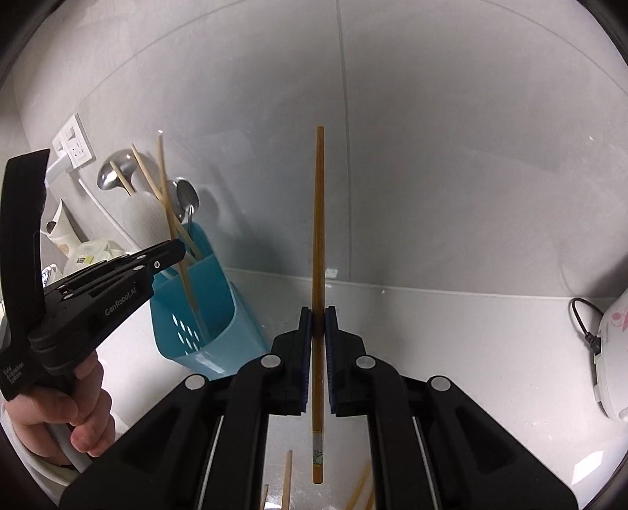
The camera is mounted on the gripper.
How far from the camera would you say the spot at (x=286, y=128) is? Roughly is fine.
184 mm
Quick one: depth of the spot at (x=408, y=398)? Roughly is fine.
66 mm
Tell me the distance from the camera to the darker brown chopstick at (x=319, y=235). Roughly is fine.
135 mm
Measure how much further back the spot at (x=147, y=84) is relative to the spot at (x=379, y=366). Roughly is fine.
75 mm
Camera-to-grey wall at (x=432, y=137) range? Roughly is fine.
162 mm
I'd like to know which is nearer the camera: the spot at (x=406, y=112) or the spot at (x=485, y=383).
the spot at (x=406, y=112)
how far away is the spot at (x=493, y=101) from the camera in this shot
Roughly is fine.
120 mm
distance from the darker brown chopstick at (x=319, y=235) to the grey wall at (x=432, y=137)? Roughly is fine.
126 mm
